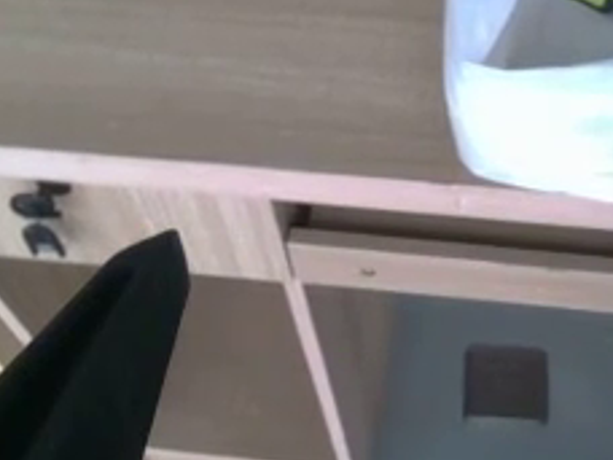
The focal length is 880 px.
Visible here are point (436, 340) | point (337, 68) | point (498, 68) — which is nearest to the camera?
point (498, 68)

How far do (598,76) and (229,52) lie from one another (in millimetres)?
255

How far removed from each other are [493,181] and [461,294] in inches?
6.41

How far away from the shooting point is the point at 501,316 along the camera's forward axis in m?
1.25

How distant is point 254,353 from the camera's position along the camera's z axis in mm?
1109

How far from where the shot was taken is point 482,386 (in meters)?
1.19

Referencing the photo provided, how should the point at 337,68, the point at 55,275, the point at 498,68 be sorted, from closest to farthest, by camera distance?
the point at 498,68 → the point at 337,68 → the point at 55,275

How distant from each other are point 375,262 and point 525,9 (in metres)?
0.19

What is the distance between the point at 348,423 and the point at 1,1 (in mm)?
518

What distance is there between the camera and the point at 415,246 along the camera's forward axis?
585 mm

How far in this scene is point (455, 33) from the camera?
0.42 metres

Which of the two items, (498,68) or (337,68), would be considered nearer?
(498,68)

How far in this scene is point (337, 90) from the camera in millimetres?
547

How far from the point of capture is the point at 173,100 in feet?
1.82

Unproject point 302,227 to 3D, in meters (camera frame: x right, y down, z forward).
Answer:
(-0.003, -0.001, 0.612)

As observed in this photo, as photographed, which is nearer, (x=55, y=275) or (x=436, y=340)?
(x=55, y=275)

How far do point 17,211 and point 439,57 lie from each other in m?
0.28

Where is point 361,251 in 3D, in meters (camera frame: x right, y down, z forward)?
(0.036, 0.015, 0.593)

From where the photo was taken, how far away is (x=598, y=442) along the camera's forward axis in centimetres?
111.5

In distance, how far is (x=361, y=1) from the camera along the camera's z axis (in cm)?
59.4

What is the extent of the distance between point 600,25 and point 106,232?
35.4cm

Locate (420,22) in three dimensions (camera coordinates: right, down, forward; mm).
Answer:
(73, -132, 576)
